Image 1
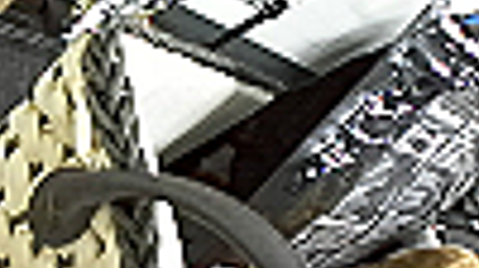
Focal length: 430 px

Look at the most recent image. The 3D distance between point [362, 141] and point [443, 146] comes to 7.9 centimeters.
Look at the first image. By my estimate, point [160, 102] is 23.2 centimeters from the camera.
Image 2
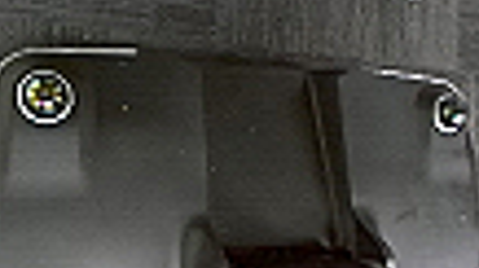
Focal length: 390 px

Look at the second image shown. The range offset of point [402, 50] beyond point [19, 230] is 62.8 centimeters.
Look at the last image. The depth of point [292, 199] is 51.3 centimeters.
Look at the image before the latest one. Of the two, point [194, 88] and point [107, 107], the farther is point [194, 88].
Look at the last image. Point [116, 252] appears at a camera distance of 37.8 centimeters.
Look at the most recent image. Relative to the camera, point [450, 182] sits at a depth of 59.4 centimeters.
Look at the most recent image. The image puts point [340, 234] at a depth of 51.5 centimeters.
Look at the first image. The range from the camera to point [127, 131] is 15.5 centimeters.
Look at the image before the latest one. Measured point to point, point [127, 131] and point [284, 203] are 12.7 centimeters apart.
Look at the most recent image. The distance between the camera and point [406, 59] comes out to 97.7 centimeters.
